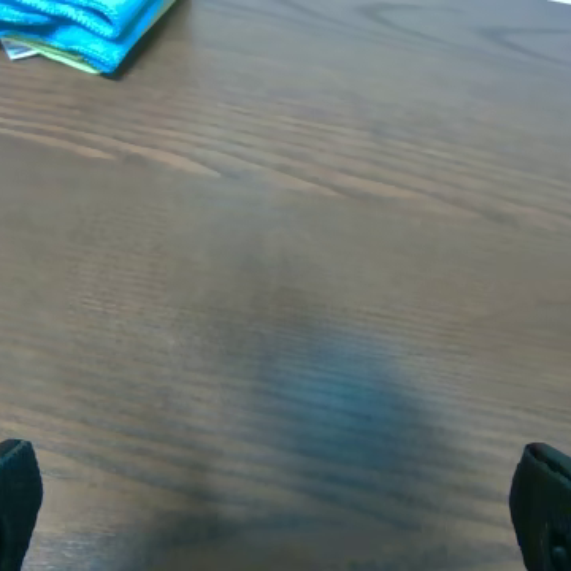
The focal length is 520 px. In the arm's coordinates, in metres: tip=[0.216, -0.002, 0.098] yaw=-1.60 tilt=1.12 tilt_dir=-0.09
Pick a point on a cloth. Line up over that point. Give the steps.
Cloth: at (94, 29)
Going straight down, the gripper lands: below the picture
Offset right in the picture ≈ -0.106 m
Offset up in the picture ≈ 0.294 m
Picture right, in the arm's axes = (cos(yaw), sin(yaw)) = (cos(-1.60), sin(-1.60)) = (-0.029, -1.000)
Picture up, in the arm's axes = (-sin(yaw), cos(yaw)) = (1.000, -0.029)
Move = offset right × picture right + offset up × picture up = -0.106 × (-0.029, -1.000) + 0.294 × (1.000, -0.029) = (0.297, 0.097) m
Goal = tip + move = (0.216, -0.002) + (0.297, 0.097) = (0.513, 0.095) m
Distance to move = √(0.297² + 0.097²) = 0.312 m
Lined up before the move (within 0.02 m)? 0.312 ≥ 0.02, so no
